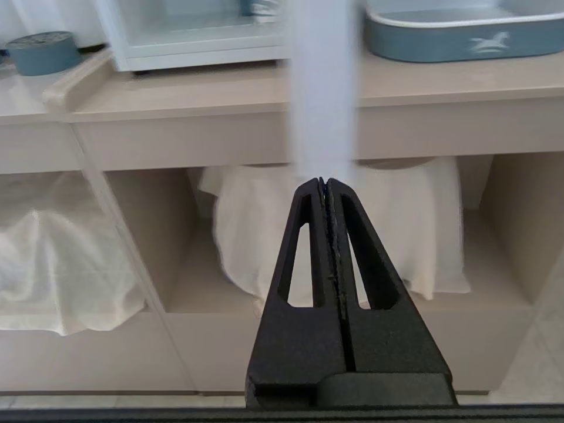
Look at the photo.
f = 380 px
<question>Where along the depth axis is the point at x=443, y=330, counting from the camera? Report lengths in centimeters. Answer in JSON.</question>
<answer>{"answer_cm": 85.4}</answer>
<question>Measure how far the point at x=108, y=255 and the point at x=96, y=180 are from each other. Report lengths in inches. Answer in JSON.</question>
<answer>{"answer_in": 11.0}</answer>
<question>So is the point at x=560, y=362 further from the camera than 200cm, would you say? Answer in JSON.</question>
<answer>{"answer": false}</answer>
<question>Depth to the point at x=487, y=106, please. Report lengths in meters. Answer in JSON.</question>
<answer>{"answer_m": 0.517}</answer>
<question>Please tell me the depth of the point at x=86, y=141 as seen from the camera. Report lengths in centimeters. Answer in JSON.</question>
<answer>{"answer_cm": 59.4}</answer>
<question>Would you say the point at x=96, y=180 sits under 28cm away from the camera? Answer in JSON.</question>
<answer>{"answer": false}</answer>
